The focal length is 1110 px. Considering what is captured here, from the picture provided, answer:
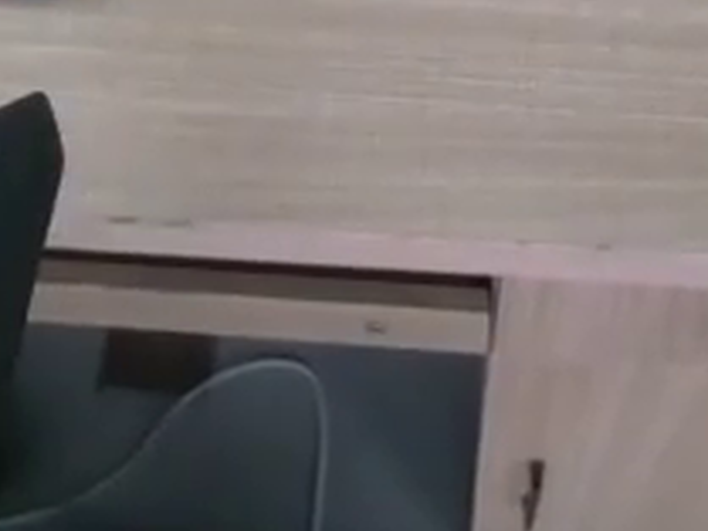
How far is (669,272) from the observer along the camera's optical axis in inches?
17.94

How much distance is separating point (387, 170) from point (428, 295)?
0.095m

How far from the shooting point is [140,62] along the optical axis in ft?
1.643

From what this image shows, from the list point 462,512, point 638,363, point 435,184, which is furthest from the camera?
point 462,512

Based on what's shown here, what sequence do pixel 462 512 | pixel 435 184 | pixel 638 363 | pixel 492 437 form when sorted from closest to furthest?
pixel 435 184
pixel 638 363
pixel 492 437
pixel 462 512

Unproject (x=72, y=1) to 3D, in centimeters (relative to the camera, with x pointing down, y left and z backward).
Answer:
(-12.4, 13.1, -52.0)

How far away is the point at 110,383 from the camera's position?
1198 mm

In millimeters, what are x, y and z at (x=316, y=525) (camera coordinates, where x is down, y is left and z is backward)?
(255, 34, -1115)

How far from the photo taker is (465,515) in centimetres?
111.0

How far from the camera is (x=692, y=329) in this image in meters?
0.545

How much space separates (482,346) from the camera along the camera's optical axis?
582 mm

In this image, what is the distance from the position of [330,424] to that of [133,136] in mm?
718

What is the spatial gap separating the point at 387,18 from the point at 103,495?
0.770 metres

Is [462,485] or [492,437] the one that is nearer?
[492,437]

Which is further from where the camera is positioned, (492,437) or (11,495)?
(11,495)

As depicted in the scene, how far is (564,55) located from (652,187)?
7.7 centimetres

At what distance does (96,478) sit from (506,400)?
0.614m

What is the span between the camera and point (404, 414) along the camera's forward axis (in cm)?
116.1

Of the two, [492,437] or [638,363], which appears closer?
[638,363]

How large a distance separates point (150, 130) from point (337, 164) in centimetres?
8.3

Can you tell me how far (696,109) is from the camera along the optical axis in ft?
1.555

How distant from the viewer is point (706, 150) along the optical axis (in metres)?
0.465

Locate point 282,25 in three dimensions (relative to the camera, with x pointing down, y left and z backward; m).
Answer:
(-0.111, 0.032, -0.506)
